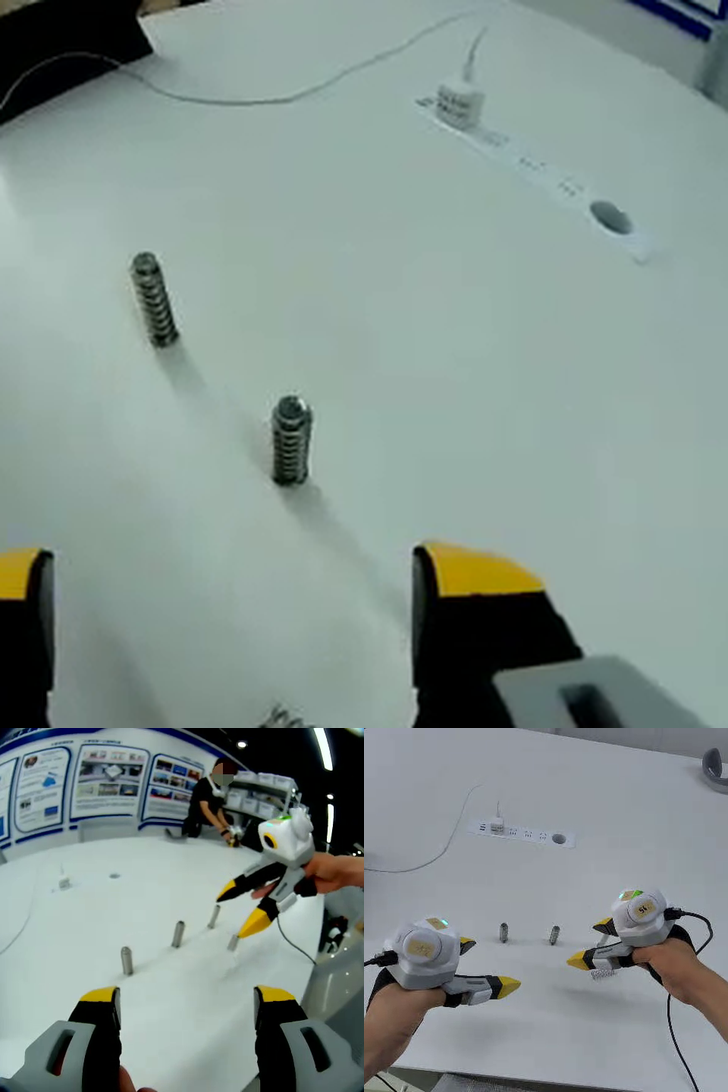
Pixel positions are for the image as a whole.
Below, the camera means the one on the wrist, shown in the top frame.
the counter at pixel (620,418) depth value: 27.1 cm
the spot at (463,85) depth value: 40.6 cm
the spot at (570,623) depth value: 20.3 cm
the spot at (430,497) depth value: 23.3 cm
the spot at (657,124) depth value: 53.3 cm
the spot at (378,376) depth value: 26.8 cm
